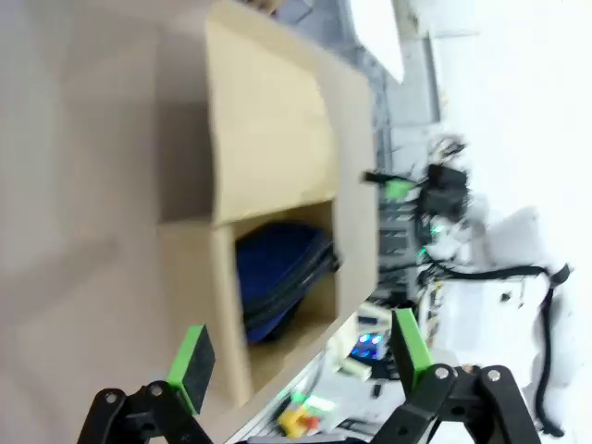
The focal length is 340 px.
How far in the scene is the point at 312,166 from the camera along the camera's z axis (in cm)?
40.1

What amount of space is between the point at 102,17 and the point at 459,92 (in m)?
4.03

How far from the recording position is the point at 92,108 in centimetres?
23.5

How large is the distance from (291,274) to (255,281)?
39 mm

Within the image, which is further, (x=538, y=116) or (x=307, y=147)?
(x=538, y=116)

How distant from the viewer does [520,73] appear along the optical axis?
116.69 inches

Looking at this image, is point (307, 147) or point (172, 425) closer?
point (172, 425)

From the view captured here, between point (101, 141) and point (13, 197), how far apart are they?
93 millimetres

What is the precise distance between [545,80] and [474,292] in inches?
102.11

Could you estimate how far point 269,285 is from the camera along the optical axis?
0.32 metres

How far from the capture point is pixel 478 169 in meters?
3.49

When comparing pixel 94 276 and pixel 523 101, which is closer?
pixel 94 276

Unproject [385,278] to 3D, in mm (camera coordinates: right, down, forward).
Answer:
(725, 430, 2685)

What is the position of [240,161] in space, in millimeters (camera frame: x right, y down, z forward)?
(-49, -56, 282)

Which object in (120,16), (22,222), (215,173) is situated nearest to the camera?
(22,222)

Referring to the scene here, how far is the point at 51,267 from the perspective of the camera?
0.21m

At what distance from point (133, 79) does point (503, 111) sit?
4.04 meters

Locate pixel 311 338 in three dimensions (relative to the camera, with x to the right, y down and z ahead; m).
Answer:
(0.018, 0.150, 0.435)

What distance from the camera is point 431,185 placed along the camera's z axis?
1.585ft

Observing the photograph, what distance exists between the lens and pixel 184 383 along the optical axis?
103mm

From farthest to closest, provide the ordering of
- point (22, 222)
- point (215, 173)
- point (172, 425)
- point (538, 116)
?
point (538, 116)
point (215, 173)
point (22, 222)
point (172, 425)

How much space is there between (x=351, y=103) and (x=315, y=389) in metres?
0.73

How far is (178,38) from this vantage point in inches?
12.10
